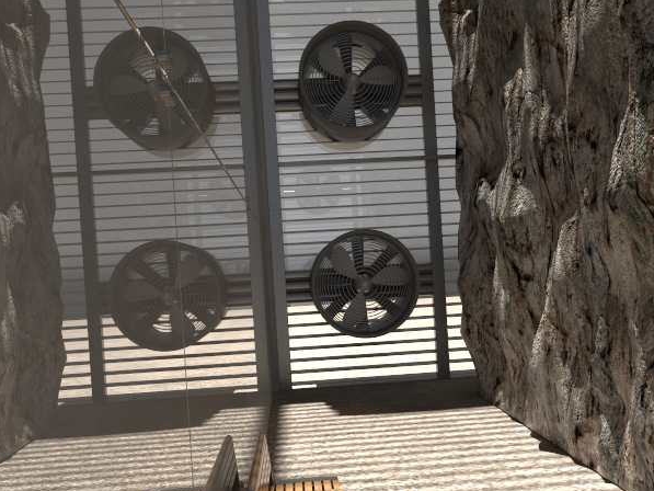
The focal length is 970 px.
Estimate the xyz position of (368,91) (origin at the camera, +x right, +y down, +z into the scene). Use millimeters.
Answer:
(665, -2422, 15461)

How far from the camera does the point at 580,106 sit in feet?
25.9

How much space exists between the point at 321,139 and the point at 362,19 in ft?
6.73

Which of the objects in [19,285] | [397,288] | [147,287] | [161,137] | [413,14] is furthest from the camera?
[413,14]

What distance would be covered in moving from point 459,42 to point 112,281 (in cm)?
1135

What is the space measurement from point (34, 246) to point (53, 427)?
280 millimetres

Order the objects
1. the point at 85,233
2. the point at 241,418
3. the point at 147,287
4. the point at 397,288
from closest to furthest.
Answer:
the point at 85,233
the point at 147,287
the point at 241,418
the point at 397,288

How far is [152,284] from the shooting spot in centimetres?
269

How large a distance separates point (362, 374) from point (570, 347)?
23.7 ft

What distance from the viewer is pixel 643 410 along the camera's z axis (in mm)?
6626

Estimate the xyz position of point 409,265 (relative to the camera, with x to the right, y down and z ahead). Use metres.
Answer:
(1.25, 0.31, 14.68)

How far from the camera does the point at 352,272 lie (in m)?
14.8

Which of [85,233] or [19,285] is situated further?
[85,233]

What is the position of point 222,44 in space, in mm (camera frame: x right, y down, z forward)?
(-716, -1392, 6903)

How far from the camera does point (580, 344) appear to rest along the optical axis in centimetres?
855

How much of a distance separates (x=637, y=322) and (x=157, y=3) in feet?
15.8

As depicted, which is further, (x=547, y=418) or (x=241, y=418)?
(x=547, y=418)

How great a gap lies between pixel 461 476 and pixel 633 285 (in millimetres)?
2365

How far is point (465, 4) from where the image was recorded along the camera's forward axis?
1300 centimetres

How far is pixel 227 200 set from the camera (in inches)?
246

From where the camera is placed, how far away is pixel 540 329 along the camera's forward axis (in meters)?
9.28

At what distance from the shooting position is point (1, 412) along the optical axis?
1.26 meters
